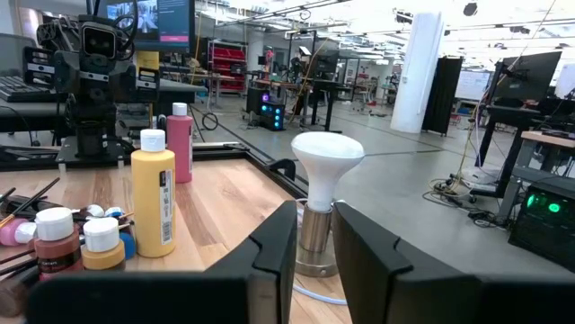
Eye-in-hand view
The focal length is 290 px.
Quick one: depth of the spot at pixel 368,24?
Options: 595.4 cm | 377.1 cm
595.4 cm

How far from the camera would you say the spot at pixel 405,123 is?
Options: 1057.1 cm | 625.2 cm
625.2 cm

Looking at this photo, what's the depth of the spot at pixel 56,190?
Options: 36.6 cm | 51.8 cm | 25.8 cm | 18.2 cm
51.8 cm

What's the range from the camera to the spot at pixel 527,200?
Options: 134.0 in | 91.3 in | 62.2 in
91.3 in

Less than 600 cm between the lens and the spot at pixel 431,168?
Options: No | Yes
Yes

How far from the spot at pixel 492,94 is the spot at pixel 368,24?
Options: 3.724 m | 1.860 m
3.724 m

